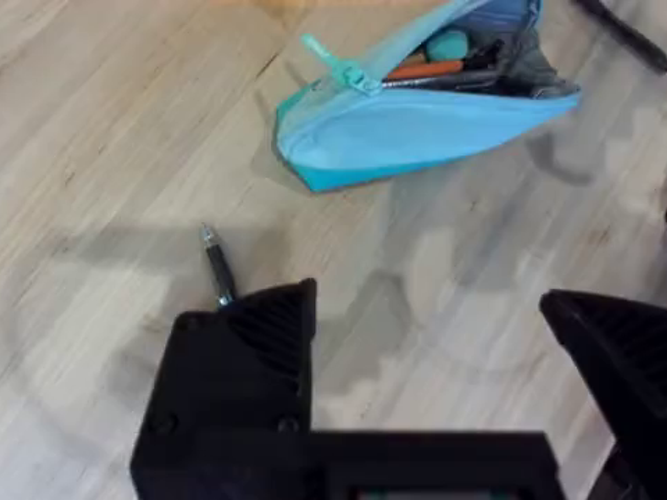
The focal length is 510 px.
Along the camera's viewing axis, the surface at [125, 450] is 353 millimeters out.
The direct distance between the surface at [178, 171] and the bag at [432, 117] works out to 191 millimeters.
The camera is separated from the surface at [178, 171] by 382 millimeters.
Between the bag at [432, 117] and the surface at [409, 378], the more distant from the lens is the surface at [409, 378].
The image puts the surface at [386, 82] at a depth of 396 millimeters.
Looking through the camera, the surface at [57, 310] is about 350 millimeters away.
